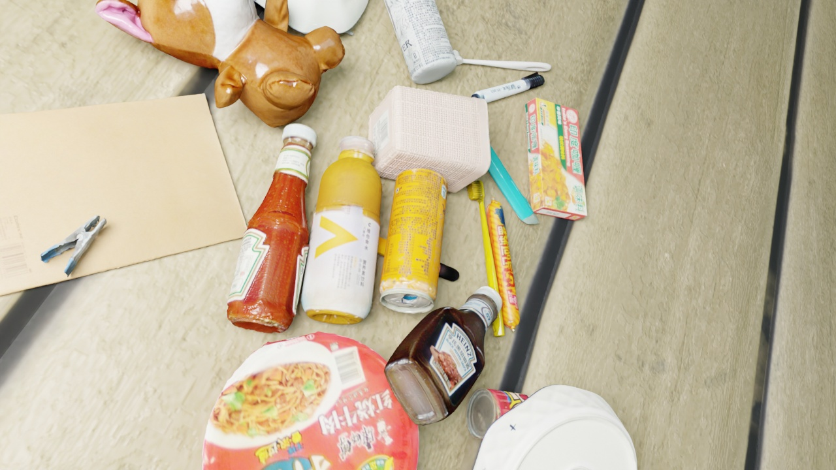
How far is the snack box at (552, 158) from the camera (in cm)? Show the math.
Edge pixels: (552, 102), (558, 217)
True size across the view ≈ 15.4 cm
Apparent size = √((558 − 552)² + (217 − 102)²) = 115 px
Focal length ≈ 600 px
Depth = focal length × true size ÷ apparent size = 600 × 15.4 ÷ 115 = 80.3 cm
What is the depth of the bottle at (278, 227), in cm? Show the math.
Edge pixels: (303, 124), (255, 331)
True size across the view ≈ 20.4 cm
Apparent size = √((303 − 255)² + (331 − 124)²) = 212 px
Depth = focal length × true size ÷ apparent size = 600 × 20.4 ÷ 212 = 57.7 cm
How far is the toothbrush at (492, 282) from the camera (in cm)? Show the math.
Edge pixels: (474, 181), (502, 336)
True size across the view ≈ 18.7 cm
Apparent size = √((502 − 474)² + (336 − 181)²) = 158 px
Depth = focal length × true size ÷ apparent size = 600 × 18.7 ÷ 158 = 71.0 cm
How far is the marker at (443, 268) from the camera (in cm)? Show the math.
Edge pixels: (378, 245), (457, 279)
True size across the view ≈ 9.6 cm
Apparent size = √((457 − 378)² + (279 − 245)²) = 86 px
Depth = focal length × true size ÷ apparent size = 600 × 9.6 ÷ 86 = 67.0 cm
